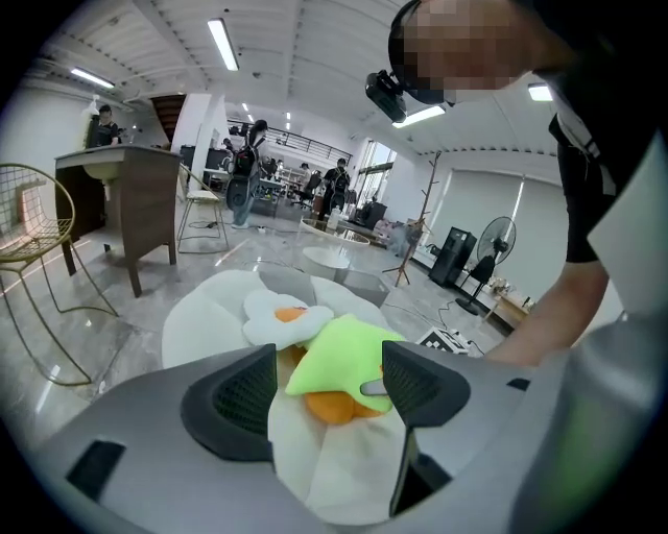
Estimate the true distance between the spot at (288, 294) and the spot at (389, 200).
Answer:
5224 millimeters
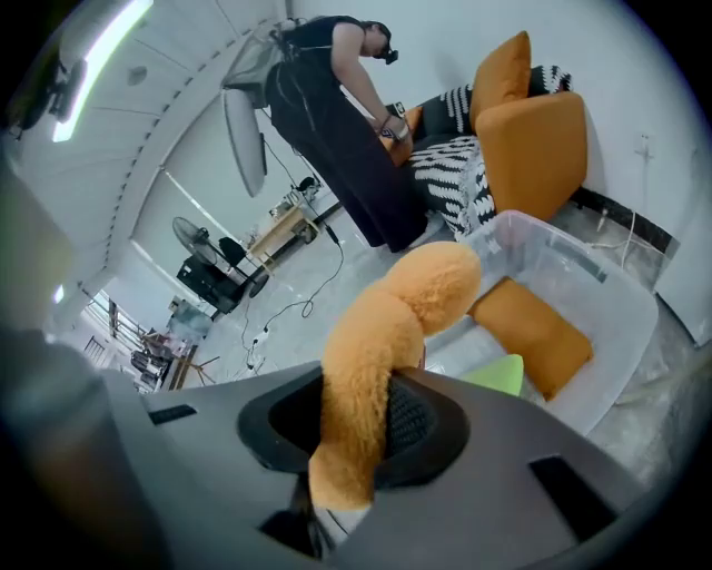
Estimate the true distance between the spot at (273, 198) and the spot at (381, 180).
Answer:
2275 millimeters
